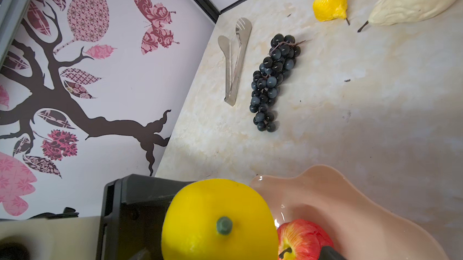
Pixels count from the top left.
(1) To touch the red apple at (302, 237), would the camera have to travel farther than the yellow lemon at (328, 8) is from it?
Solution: no
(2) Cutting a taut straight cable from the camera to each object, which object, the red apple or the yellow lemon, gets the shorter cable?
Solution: the red apple
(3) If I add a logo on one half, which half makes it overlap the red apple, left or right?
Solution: right
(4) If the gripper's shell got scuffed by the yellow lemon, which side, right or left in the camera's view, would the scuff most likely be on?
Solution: right
